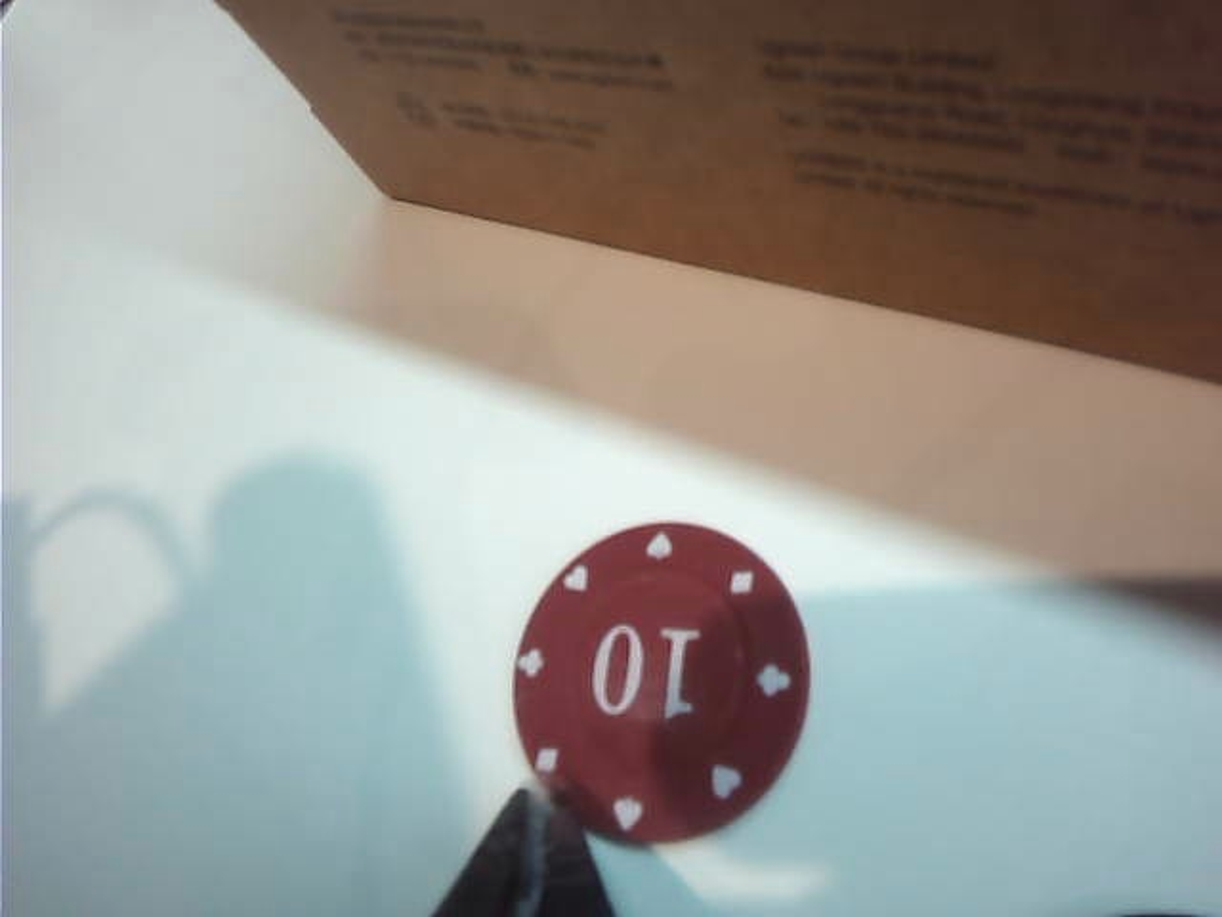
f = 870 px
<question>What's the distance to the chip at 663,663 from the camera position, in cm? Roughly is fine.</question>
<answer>About 11 cm from the camera.</answer>
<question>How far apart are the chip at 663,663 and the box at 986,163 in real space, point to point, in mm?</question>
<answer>Around 67 mm.</answer>
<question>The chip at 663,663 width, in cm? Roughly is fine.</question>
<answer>That'd be about 4 cm.</answer>
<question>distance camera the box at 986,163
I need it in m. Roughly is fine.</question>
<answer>That's 0.08 m.</answer>
